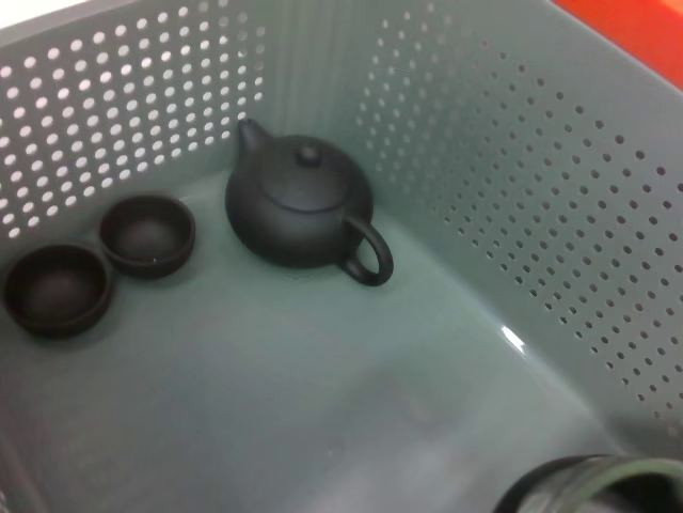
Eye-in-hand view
From where the picture was taken, the spot at pixel (351, 323) is about 344 mm away.
The camera depth at the black teapot seen at (304, 204) is 330 mm.
The z-distance from the camera to the spot at pixel (77, 386) is 300 mm.
The distance from the camera to the spot at pixel (233, 320) is 333 mm.
From the viewpoint of this photo, the spot at pixel (34, 221) is 312 mm away.
Going straight from the spot at pixel (34, 221) to the spot at pixel (623, 200) covers 269 mm.
